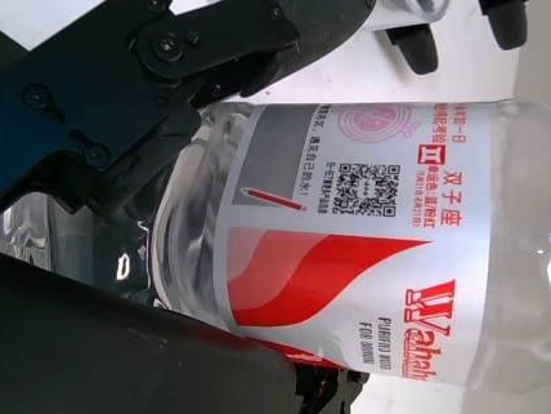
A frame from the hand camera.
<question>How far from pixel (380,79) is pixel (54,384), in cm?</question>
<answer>I get 35.9 cm.</answer>
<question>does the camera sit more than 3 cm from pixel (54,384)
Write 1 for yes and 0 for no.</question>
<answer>1</answer>
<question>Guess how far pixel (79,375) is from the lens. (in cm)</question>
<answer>I'd estimate 5.8 cm.</answer>
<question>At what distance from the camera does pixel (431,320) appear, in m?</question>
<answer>Pixel (431,320) sits about 0.085 m away.</answer>
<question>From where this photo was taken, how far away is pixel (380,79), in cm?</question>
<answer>I'd say 38.1 cm.</answer>
